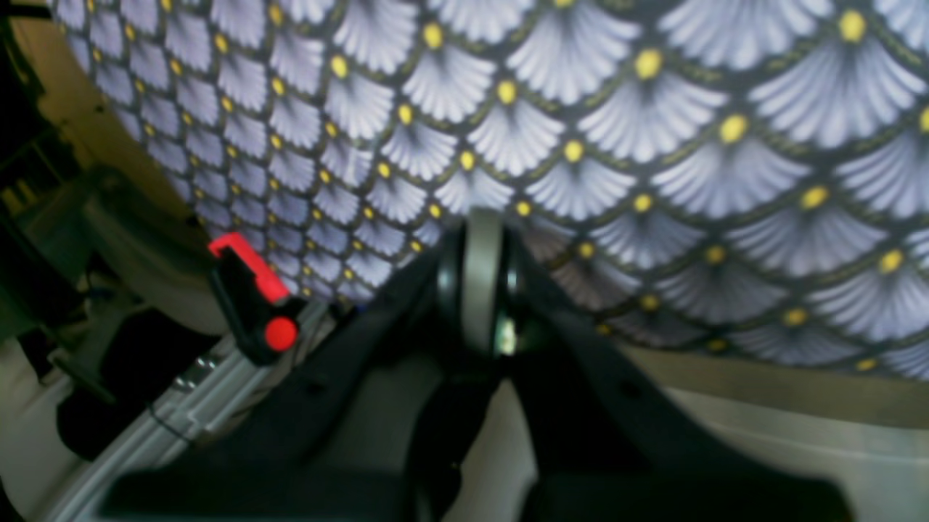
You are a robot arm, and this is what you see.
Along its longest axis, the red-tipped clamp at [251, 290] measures 0.09 m.
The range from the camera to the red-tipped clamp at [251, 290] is 0.27 m.
